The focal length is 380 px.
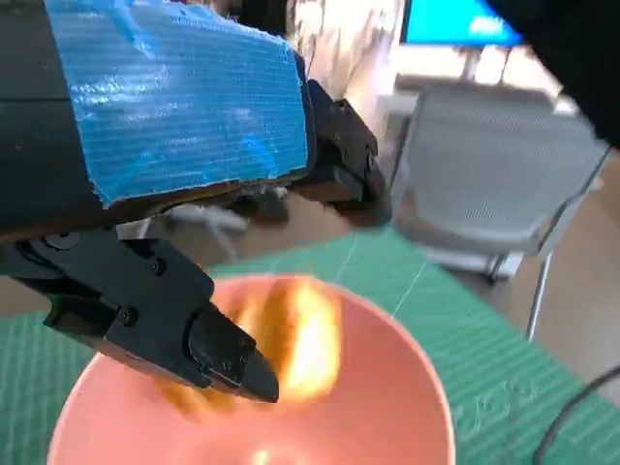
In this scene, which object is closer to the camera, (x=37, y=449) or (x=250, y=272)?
(x=37, y=449)

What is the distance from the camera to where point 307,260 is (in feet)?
1.510

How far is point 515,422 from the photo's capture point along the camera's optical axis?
0.957 feet

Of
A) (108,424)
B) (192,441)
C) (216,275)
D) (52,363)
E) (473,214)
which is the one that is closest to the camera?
(108,424)

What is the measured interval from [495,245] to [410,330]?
2.572 feet

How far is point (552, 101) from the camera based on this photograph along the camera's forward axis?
84.0 centimetres

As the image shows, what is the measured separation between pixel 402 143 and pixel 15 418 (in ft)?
3.006

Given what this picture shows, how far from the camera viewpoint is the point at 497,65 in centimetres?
111.8

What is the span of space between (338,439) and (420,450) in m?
0.074

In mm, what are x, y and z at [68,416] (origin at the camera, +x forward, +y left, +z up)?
(167, 107, -80)

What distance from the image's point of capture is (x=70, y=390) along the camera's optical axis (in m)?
0.295

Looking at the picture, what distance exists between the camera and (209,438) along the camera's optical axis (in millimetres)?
254

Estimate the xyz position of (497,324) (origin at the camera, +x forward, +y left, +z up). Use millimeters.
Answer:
(383, -191, -90)

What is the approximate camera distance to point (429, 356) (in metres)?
0.344

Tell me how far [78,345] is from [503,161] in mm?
919

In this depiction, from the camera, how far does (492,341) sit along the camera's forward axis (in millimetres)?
362

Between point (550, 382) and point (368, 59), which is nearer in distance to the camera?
point (550, 382)

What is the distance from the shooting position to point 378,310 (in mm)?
247

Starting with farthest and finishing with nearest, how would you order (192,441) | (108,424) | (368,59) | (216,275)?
(368,59) → (216,275) → (192,441) → (108,424)

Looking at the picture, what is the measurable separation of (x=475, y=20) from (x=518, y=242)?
23.81 inches

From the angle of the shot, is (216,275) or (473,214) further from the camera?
(473,214)

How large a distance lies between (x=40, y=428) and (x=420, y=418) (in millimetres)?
263

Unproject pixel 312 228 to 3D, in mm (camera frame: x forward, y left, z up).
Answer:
(1710, -16, 31)
